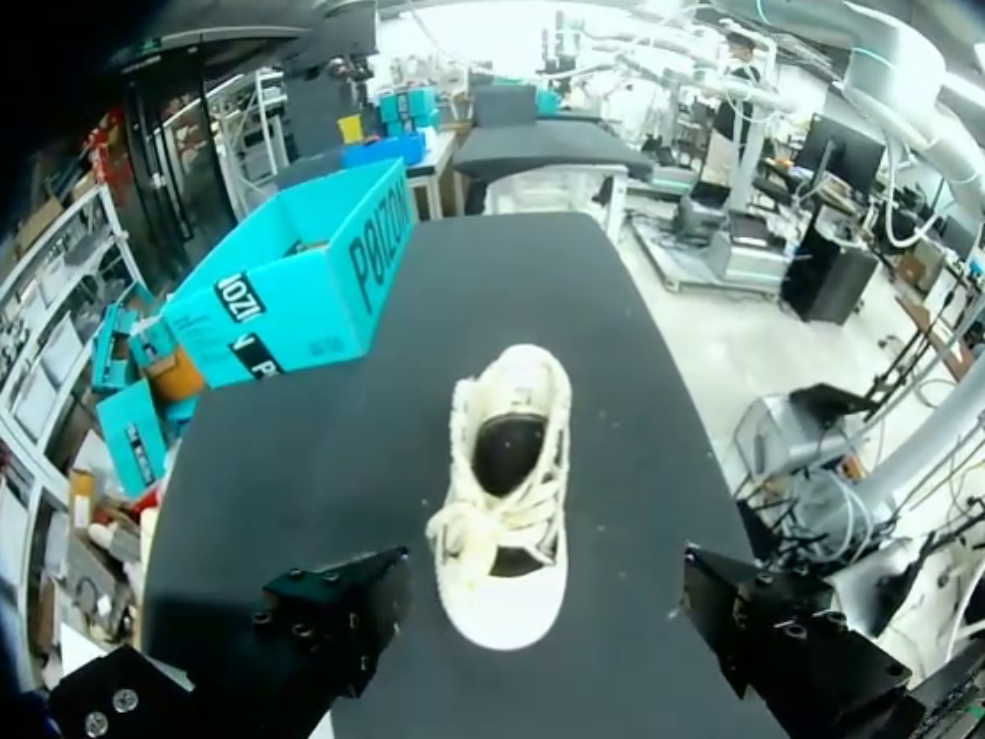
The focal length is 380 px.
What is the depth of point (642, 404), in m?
0.39
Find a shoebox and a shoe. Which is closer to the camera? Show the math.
Shoebox: pixel (296, 280), depth ~ 30.5 cm
Shoe: pixel (500, 504), depth ~ 23.3 cm
Comparison: 23.3 < 30.5
Answer: shoe
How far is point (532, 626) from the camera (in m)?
0.23
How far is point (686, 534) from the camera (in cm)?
30.9
